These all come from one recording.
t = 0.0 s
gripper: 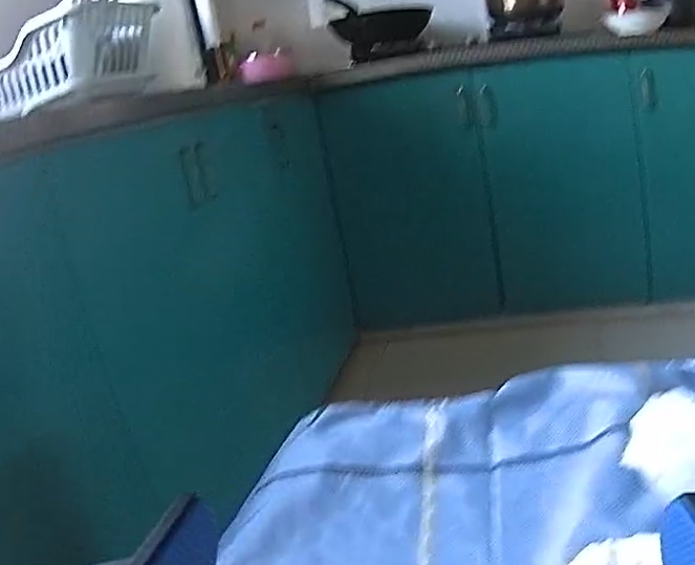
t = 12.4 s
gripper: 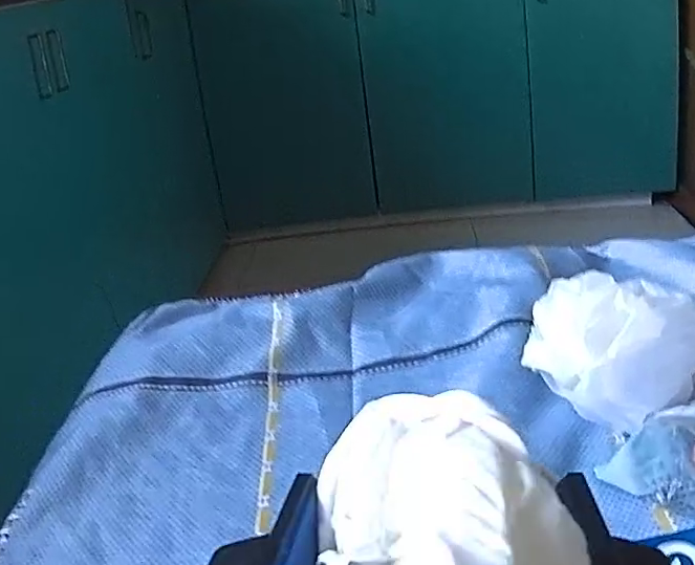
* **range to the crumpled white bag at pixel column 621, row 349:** 8.8 inches
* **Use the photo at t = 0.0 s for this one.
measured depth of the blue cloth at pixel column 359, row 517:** 14.6 inches
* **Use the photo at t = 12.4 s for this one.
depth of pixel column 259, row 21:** 60.6 inches
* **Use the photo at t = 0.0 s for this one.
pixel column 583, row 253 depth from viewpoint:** 66.7 inches
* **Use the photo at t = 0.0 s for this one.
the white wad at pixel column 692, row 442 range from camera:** 11.0 inches
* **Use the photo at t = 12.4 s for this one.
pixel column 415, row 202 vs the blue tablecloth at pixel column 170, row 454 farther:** pixel column 415, row 202
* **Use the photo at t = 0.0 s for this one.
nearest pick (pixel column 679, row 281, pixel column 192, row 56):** pixel column 192, row 56
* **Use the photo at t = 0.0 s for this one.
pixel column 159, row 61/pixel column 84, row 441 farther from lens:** pixel column 159, row 61
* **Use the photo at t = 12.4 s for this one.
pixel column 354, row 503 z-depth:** 3.9 inches
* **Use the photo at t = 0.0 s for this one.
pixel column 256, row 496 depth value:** 16.3 inches
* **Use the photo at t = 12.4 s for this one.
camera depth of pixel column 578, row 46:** 59.5 inches
